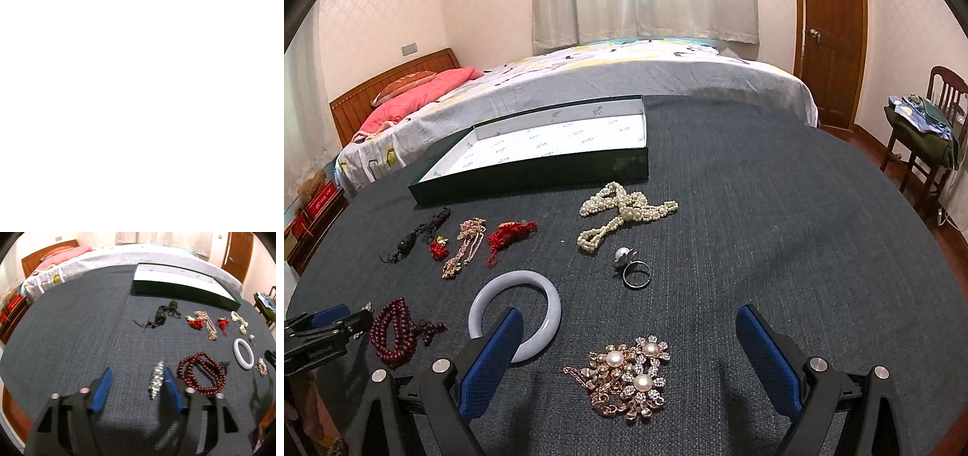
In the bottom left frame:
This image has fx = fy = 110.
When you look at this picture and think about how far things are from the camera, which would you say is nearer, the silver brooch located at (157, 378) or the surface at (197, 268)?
The silver brooch located at (157, 378).

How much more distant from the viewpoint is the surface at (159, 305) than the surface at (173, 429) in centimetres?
11.8 cm.

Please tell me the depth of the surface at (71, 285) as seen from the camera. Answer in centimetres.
29.1 cm.

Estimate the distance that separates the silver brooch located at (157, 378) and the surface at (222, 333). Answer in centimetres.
16.5 cm.

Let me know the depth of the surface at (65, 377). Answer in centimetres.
11.5 cm.

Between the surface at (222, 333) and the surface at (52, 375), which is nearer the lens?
The surface at (52, 375).

